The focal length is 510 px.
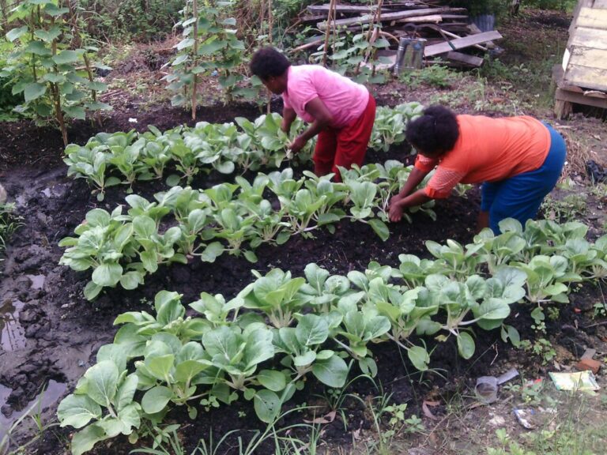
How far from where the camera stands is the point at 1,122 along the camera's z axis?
229 inches

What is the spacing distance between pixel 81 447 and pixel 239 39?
753cm

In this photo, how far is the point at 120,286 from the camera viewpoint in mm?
3613

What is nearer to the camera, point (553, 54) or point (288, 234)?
point (288, 234)

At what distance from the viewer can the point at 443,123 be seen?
134 inches

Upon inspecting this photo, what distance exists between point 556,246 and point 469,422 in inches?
61.2

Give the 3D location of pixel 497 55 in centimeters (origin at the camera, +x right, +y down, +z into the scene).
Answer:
(370, -328, 967)

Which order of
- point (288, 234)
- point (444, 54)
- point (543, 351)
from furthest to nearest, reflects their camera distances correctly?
point (444, 54) → point (288, 234) → point (543, 351)

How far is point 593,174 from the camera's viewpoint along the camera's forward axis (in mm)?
5293

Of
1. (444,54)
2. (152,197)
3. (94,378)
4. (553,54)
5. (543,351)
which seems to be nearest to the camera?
(94,378)

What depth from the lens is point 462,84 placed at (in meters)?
7.23

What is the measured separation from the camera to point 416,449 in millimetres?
2510

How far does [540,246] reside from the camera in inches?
142

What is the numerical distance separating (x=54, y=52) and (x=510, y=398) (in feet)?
16.5

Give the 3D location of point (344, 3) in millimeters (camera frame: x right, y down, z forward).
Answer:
(764, -4123, 9336)

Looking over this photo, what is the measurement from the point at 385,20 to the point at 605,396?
7544 mm

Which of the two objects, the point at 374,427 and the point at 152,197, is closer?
the point at 374,427

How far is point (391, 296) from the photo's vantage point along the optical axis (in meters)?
2.89

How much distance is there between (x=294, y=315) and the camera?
2783 millimetres

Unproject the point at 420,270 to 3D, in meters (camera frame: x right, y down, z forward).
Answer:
(0.76, 0.28, 3.32)

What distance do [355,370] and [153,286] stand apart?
1.60m

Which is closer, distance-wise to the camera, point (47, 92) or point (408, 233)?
point (408, 233)

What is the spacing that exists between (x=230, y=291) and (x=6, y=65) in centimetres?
407
